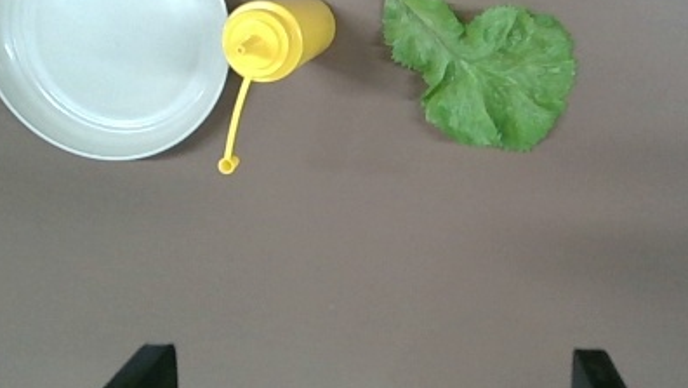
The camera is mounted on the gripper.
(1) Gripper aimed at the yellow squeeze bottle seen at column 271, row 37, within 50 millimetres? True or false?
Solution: false
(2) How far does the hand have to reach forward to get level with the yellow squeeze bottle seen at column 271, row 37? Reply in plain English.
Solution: 227 millimetres more.
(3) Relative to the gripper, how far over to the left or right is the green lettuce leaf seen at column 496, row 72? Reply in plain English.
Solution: About 69 millimetres to the right, I think.
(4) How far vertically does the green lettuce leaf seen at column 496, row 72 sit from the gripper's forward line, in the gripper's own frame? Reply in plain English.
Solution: Offset is 54 millimetres up.
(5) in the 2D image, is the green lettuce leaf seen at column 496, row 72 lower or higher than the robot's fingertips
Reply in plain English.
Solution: In the 2D image, the green lettuce leaf seen at column 496, row 72 appears higher than the robot's fingertips.
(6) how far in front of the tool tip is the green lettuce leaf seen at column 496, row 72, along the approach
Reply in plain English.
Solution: 364 millimetres forward.
